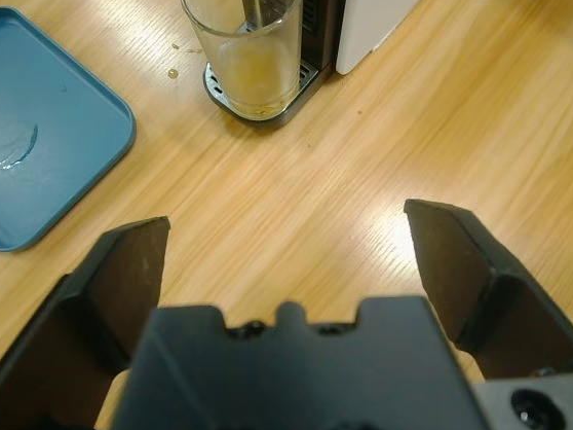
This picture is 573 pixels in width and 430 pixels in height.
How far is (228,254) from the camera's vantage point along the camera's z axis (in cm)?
25.5

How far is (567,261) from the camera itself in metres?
0.243

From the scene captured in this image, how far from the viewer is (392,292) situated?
243 millimetres

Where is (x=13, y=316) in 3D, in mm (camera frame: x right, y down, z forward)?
(-229, 85, 247)

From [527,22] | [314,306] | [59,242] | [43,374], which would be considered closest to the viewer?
[43,374]

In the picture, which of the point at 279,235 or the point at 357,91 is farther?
the point at 357,91

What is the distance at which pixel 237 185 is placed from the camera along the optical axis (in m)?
0.271

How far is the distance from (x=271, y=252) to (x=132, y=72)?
0.221m

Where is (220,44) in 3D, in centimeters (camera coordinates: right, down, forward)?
(-4.0, -10.2, 19.2)

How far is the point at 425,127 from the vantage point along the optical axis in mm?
279

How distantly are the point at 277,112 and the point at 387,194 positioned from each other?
11.6 centimetres

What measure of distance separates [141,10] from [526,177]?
1.306 feet

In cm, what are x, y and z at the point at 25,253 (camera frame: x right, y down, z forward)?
(-22.7, 3.3, 26.1)

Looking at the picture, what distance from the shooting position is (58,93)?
0.299 m

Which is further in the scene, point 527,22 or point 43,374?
point 527,22

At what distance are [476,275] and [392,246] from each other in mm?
178

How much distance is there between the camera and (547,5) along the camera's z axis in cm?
30.9

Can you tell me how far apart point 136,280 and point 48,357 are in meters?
0.033

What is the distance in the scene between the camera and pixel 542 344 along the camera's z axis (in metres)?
0.063

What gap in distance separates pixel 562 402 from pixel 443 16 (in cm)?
36.0

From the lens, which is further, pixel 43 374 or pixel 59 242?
pixel 59 242

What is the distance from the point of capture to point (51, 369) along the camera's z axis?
64 mm

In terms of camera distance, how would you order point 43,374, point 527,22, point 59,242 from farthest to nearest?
point 527,22 > point 59,242 > point 43,374
